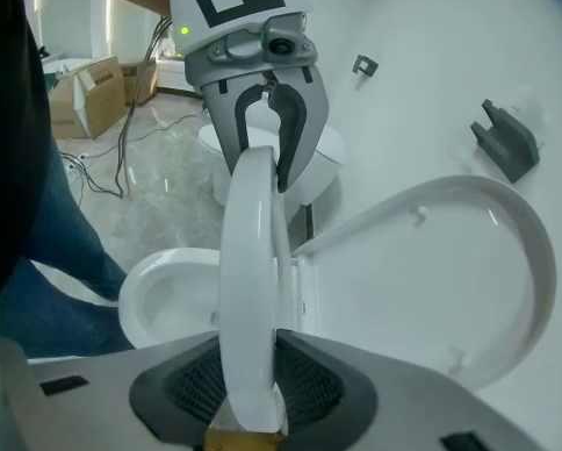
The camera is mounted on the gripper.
**Which of the two, point 211,173 or the bowl located at 159,291, is further from the camera? Not visible? Then just say 'none'.**
point 211,173

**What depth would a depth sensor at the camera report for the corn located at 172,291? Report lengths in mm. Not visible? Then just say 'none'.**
none

